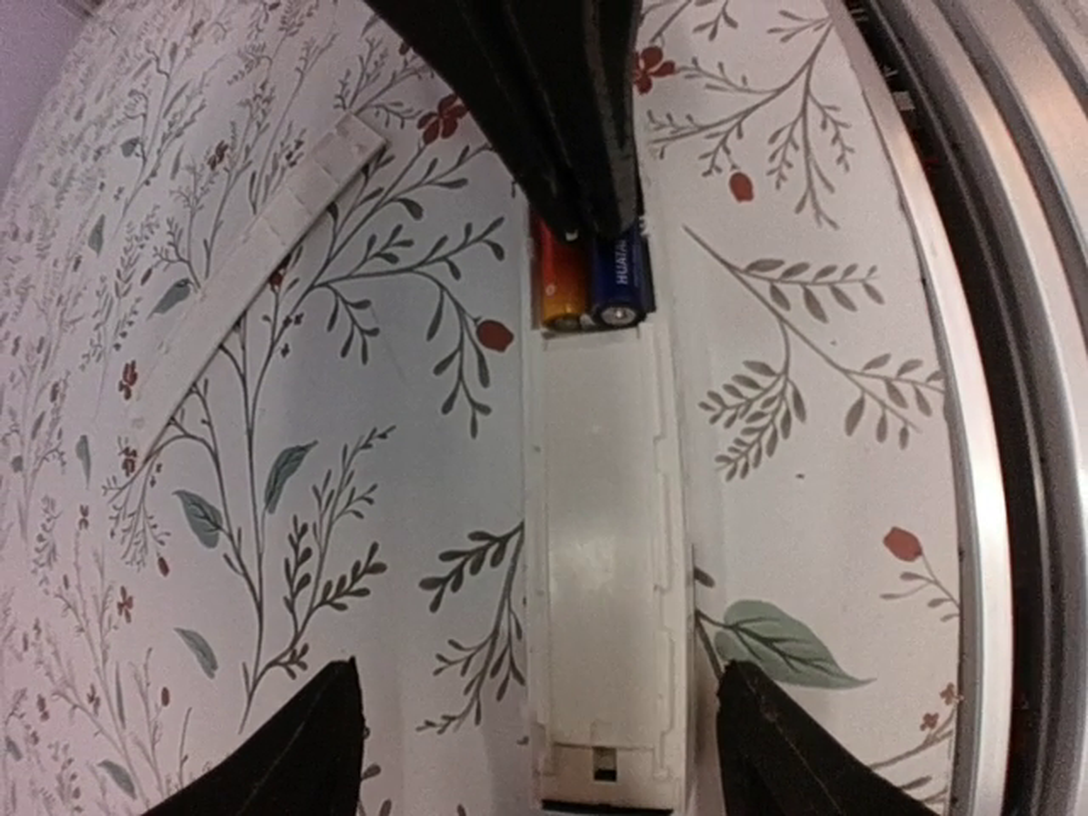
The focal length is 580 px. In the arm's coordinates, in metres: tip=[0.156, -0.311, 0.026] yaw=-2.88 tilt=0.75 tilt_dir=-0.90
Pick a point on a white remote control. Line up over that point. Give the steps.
White remote control: at (604, 560)
Going straight down, the gripper lands at: (541, 693)
Offset right in the image ≈ 0.012 m
Offset up in the image ≈ 0.024 m
Image right, in the arm's axes = (cos(yaw), sin(yaw)) = (cos(-2.88), sin(-2.88)) = (-0.966, -0.259)
Image up, in the arm's axes = (-sin(yaw), cos(yaw)) = (0.259, -0.966)
Move = offset right × image right + offset up × image up = 0.012 × (-0.966, -0.259) + 0.024 × (0.259, -0.966) = (-0.005, -0.026) m
New position = tip + move = (0.156, -0.311) + (-0.005, -0.026) = (0.151, -0.337) m
Distance to move = √((-0.005)² + (-0.026)²) = 0.026 m
Lined up before moving (within 0.02 m)? 0.026 ≥ 0.02, so no
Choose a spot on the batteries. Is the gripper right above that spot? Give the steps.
Batteries: at (592, 281)
Going straight down, the gripper lands at: (541, 693)
Offset right in the image ≈ 0.011 m
Offset up in the image ≈ 0.074 m
Image right, in the arm's axes = (cos(yaw), sin(yaw)) = (cos(-2.88), sin(-2.88)) = (-0.966, -0.259)
Image up, in the arm's axes = (-sin(yaw), cos(yaw)) = (0.259, -0.966)
Move = offset right × image right + offset up × image up = 0.011 × (-0.966, -0.259) + 0.074 × (0.259, -0.966) = (0.009, -0.074) m
New position = tip + move = (0.156, -0.311) + (0.009, -0.074) = (0.165, -0.385) m
Distance to move = √(0.009² + (-0.074)²) = 0.075 m
Lined up (within 0.02 m)? 0.075 ≥ 0.02, so no
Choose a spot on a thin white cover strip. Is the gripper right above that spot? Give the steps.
Thin white cover strip: at (255, 271)
Going straight down, the gripper lands at: (541, 693)
Offset right in the image ≈ -0.112 m
Offset up in the image ≈ 0.113 m
Image right, in the arm's axes = (cos(yaw), sin(yaw)) = (cos(-2.88), sin(-2.88)) = (-0.966, -0.259)
Image up, in the arm's axes = (-sin(yaw), cos(yaw)) = (0.259, -0.966)
Move = offset right × image right + offset up × image up = -0.112 × (-0.966, -0.259) + 0.113 × (0.259, -0.966) = (0.137, -0.080) m
New position = tip + move = (0.156, -0.311) + (0.137, -0.080) = (0.293, -0.391) m
Distance to move = √(0.137² + (-0.080)²) = 0.159 m
Lined up (within 0.02 m)? 0.159 ≥ 0.02, so no
